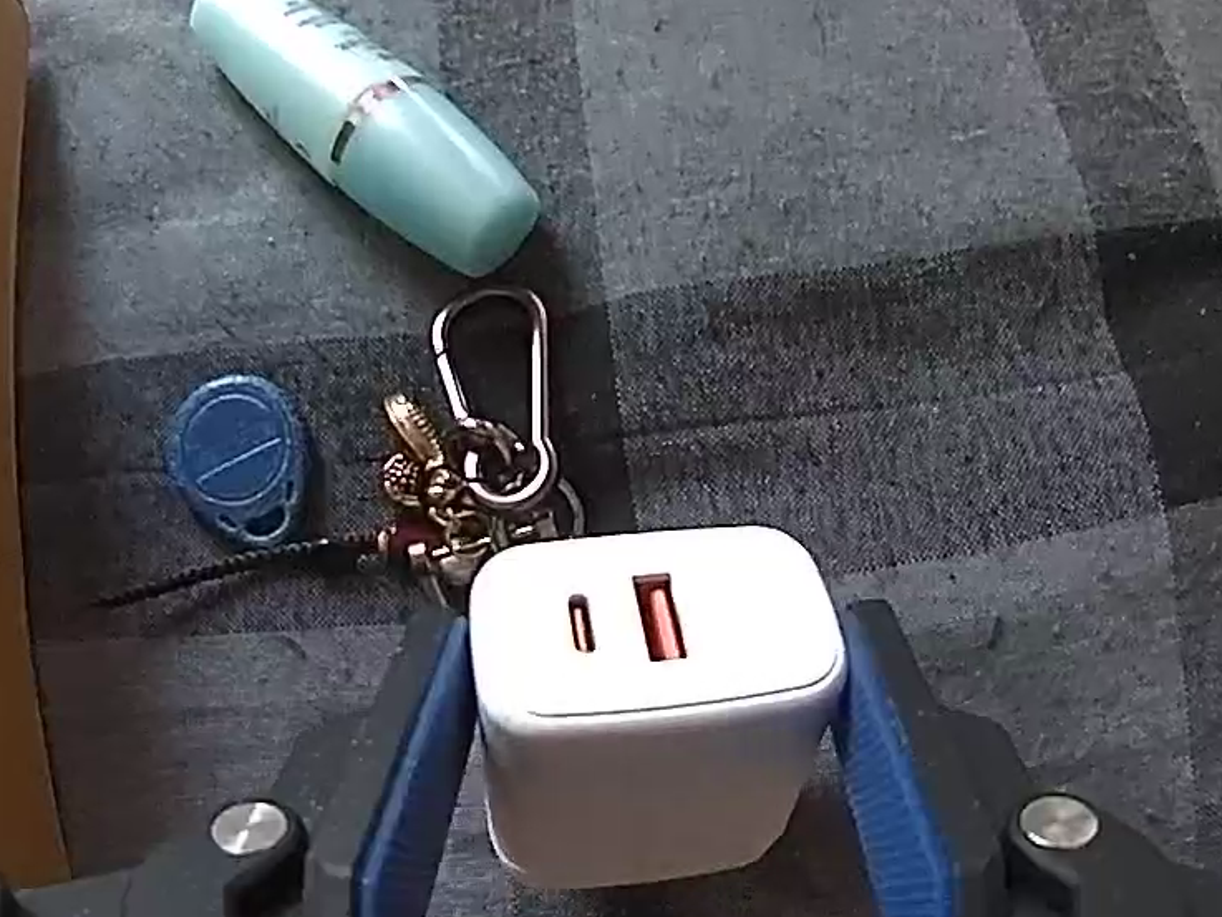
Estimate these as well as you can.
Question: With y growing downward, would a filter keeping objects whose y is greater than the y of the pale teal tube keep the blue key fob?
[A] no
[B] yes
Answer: B

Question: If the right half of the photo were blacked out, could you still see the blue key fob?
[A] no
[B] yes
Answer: B

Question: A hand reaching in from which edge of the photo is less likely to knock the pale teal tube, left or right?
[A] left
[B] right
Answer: B

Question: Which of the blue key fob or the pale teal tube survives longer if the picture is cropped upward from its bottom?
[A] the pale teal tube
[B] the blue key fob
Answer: A

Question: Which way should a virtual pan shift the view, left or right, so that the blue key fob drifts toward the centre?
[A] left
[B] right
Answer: A

